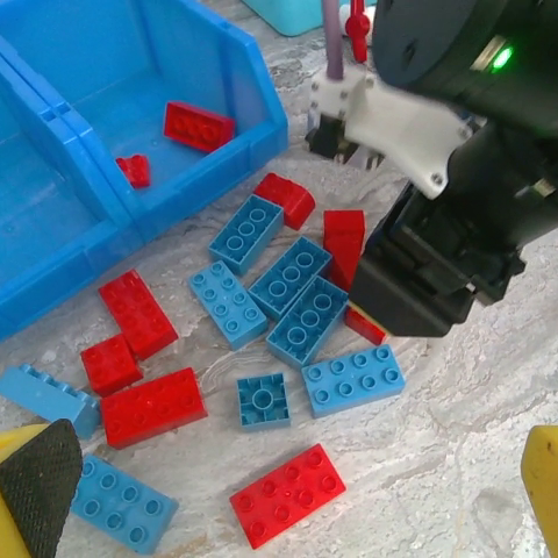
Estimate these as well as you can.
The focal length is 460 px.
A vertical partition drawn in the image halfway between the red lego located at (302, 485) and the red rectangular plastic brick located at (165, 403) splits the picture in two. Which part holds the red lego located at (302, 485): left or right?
Right

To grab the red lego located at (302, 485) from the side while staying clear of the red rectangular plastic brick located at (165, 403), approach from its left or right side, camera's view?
Right

